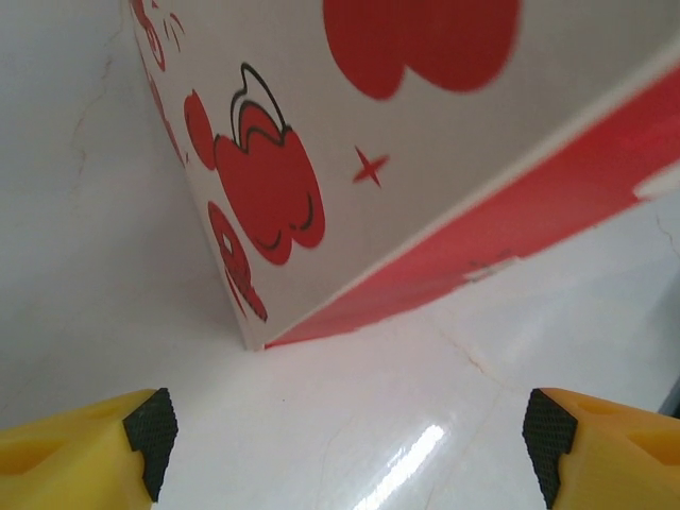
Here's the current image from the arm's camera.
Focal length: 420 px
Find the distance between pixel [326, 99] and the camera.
It's about 7.1 cm away.
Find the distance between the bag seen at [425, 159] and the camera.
It's about 5.8 cm away.
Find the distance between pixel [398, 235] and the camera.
It's about 7.1 cm away.
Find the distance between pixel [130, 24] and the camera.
It's about 25.8 cm away.
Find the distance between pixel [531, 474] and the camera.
It's about 25.4 cm away.
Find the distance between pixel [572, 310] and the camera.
It's about 30.3 cm away.
